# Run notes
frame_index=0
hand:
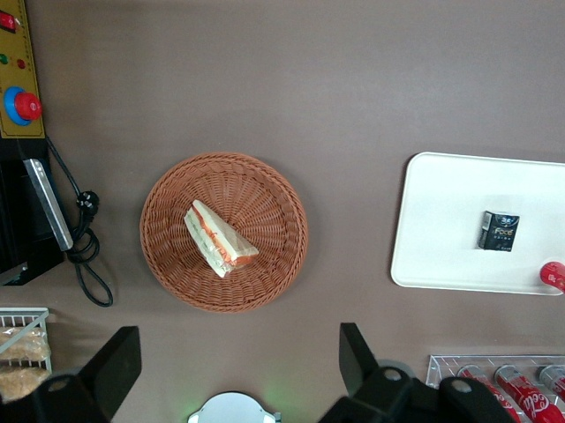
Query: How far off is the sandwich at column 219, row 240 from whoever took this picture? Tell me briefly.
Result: Approximately 554 millimeters.
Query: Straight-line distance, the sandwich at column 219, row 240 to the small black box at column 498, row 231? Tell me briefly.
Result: Close to 512 millimeters.
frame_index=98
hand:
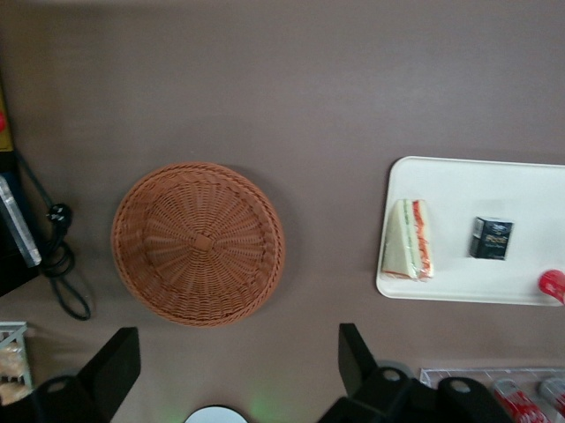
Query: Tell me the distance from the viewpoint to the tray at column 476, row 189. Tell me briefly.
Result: Maybe 603 millimeters.
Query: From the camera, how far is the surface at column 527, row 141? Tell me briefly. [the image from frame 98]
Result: The surface at column 527, row 141 sits about 583 millimeters away.
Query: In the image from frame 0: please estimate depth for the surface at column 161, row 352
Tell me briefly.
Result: I'd say 708 millimeters.
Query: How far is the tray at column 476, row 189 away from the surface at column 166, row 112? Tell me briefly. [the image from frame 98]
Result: They're about 554 millimeters apart.
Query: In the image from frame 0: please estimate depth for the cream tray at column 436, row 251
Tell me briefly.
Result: Roughly 671 millimeters.
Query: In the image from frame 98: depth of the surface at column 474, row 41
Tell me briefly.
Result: Depth: 547 millimeters.
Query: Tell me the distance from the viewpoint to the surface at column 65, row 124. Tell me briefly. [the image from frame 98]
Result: Roughly 580 millimeters.
